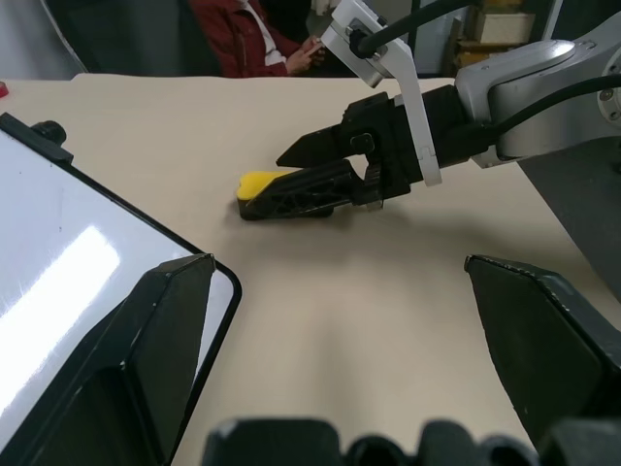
Could you tell me how far apart the spot at (247, 222) and the spot at (342, 356) really are? 12.7 centimeters
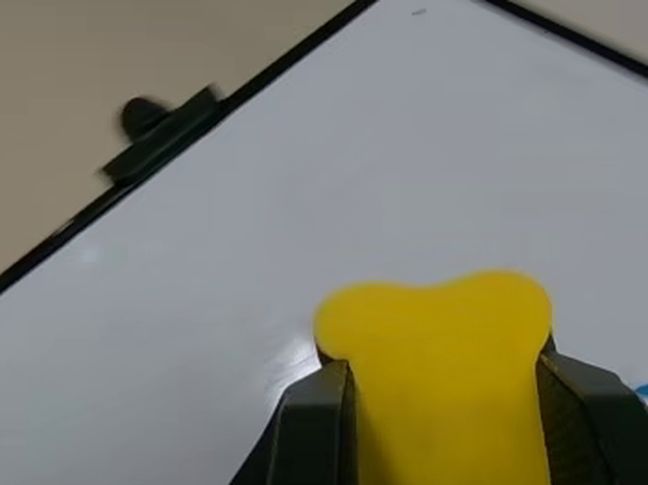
Could you tell me how far apart the spot at (331, 476) and the spot at (56, 310) really are? 10.3 centimeters
